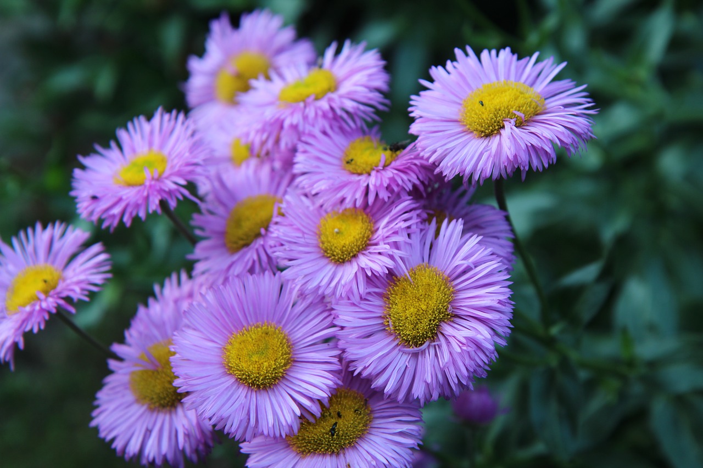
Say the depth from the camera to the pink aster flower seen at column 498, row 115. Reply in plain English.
The pink aster flower seen at column 498, row 115 appears at a camera distance of 21.4cm.
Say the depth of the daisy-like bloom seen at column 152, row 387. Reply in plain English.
The daisy-like bloom seen at column 152, row 387 appears at a camera distance of 23.2cm.
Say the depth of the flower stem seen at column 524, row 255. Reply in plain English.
The flower stem seen at column 524, row 255 appears at a camera distance of 23.5cm.
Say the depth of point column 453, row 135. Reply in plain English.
Point column 453, row 135 appears at a camera distance of 21.6cm.
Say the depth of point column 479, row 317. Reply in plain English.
Point column 479, row 317 appears at a camera distance of 20.7cm.
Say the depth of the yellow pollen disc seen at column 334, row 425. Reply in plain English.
The yellow pollen disc seen at column 334, row 425 appears at a camera distance of 21.2cm.
